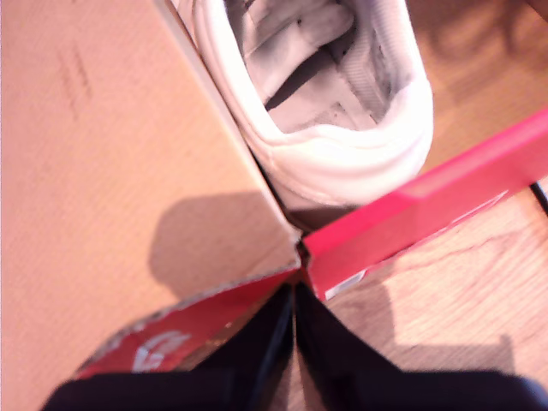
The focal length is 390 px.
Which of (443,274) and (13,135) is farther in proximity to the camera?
(443,274)

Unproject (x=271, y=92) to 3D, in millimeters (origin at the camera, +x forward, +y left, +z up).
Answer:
(197, 6, 62)

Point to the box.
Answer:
(428, 206)

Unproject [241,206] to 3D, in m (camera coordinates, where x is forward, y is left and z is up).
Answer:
(0.105, 0.012, 0.002)

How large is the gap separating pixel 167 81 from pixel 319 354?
92 mm

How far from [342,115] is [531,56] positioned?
122 mm

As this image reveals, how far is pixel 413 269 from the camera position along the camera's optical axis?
0.213 m

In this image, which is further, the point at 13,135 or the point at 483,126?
the point at 483,126

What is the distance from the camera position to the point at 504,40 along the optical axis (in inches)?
9.28

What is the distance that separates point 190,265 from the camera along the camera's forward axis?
113mm

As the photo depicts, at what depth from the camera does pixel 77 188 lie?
0.144 metres

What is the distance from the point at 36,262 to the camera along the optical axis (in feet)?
0.516

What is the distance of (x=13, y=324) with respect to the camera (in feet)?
0.542

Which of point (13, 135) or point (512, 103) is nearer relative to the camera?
point (13, 135)

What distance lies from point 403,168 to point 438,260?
99mm

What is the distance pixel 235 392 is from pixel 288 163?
84mm

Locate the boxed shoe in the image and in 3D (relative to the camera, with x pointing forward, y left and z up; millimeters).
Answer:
(342, 145), at (123, -19, 22)

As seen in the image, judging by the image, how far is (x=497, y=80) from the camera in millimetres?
227

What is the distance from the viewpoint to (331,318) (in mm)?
103
